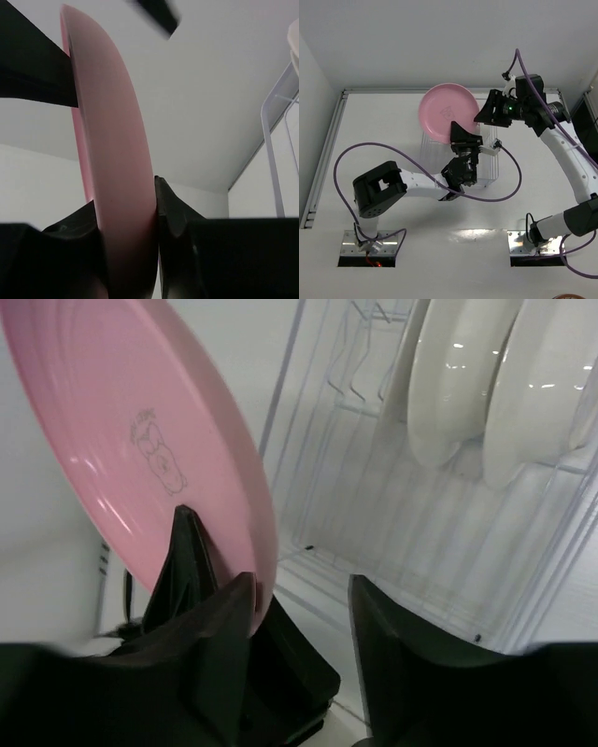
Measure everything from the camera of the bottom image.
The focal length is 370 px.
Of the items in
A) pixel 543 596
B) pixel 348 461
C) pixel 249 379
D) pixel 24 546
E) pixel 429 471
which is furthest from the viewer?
pixel 24 546

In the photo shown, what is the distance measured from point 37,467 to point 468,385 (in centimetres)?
78.2

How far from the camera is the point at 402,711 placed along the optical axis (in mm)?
73

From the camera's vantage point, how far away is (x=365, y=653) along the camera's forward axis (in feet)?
0.375

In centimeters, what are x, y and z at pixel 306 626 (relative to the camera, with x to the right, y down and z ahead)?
(0.0, 14.0, 52.3)

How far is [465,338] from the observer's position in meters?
0.233

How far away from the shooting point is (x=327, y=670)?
0.616 feet

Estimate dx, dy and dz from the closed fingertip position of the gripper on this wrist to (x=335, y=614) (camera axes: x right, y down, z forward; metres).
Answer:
(0.043, 0.094, 0.344)

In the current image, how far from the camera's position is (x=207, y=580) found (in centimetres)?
18.9

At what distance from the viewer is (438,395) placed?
0.827ft

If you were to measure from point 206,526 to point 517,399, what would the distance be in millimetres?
194

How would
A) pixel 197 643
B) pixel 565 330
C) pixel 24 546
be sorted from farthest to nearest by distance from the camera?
pixel 24 546 > pixel 565 330 > pixel 197 643

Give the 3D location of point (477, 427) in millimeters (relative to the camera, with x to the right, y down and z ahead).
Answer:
(129, -76, 275)

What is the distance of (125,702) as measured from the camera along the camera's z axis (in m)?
0.051

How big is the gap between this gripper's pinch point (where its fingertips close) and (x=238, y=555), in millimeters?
34

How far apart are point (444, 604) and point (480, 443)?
17.9 centimetres

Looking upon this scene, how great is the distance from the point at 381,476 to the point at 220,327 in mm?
374

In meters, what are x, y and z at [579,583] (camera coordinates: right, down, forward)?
(0.254, 0.052, 0.337)

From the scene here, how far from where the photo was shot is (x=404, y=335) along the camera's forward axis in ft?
0.800

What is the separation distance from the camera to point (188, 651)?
71mm

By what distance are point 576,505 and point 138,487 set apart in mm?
363

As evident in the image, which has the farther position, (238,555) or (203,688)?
(238,555)

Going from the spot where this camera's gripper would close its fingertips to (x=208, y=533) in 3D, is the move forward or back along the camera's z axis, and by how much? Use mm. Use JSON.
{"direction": "forward", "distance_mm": 38}

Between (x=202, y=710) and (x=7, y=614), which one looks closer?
(x=202, y=710)

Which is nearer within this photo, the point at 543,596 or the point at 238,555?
the point at 238,555

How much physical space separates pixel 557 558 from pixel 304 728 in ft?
0.998

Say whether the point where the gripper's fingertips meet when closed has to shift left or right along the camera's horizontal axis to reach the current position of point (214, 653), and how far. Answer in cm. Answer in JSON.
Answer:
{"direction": "left", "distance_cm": 1.9}
